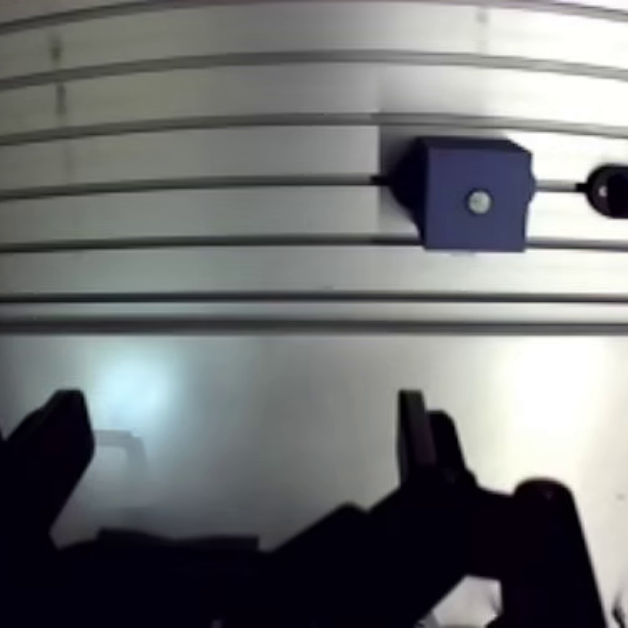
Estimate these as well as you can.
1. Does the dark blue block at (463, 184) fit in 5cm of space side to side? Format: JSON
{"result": false}
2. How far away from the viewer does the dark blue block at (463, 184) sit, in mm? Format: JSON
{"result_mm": 434}
